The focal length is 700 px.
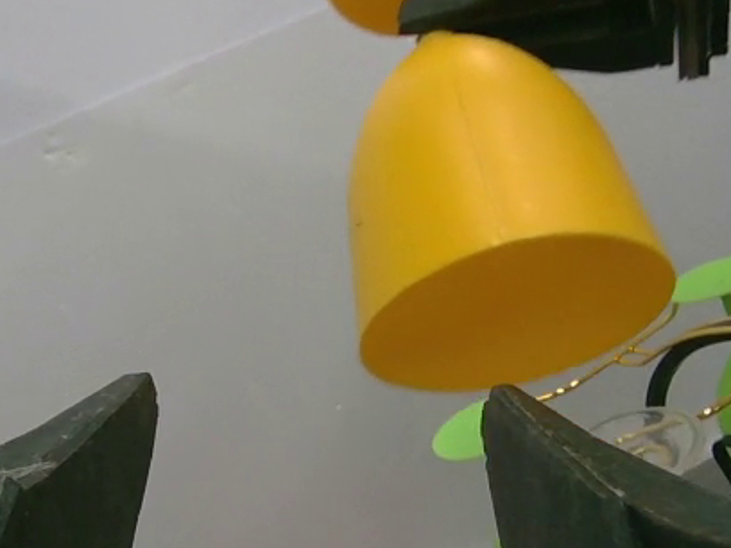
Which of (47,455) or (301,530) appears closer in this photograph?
(47,455)

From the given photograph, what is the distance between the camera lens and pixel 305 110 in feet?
2.152

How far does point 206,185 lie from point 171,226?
0.050 m

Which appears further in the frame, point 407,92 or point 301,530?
point 301,530

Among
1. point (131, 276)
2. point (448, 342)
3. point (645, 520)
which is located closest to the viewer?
point (645, 520)

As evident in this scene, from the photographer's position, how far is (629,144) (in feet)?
2.395

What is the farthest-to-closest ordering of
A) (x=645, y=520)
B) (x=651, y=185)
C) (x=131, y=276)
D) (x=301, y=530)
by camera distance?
1. (x=651, y=185)
2. (x=301, y=530)
3. (x=131, y=276)
4. (x=645, y=520)

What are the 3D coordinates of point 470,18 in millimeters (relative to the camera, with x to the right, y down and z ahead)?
(34, -83, 235)

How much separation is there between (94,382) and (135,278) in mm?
104

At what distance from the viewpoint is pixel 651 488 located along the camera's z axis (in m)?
0.090

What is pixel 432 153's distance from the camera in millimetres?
181

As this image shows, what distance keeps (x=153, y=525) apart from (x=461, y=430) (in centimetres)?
34.9

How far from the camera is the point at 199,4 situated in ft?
2.058

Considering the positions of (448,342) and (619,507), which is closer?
(619,507)

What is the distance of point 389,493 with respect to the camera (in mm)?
708

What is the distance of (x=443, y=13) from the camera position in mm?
238

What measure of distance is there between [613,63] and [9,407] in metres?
0.585

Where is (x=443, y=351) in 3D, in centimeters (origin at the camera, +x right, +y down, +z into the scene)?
(2.1, 2.1, 19.2)

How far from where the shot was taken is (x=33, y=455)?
0.094m

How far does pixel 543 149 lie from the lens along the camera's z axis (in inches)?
6.87

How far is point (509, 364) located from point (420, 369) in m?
0.027

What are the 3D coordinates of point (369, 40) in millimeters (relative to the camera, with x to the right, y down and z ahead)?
(3, -216, 664)

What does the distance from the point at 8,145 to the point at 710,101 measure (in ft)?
2.239
